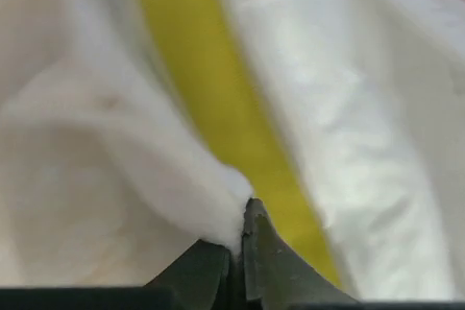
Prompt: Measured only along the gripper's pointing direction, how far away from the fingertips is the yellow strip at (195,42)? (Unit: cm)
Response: 6.2 centimetres in the pointing direction.

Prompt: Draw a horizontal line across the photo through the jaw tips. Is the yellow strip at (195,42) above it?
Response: Yes.

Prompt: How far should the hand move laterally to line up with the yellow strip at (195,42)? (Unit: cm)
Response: Roughly 1.8 centimetres left.

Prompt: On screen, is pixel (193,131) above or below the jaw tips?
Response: In the photo, pixel (193,131) is above the jaw tips.

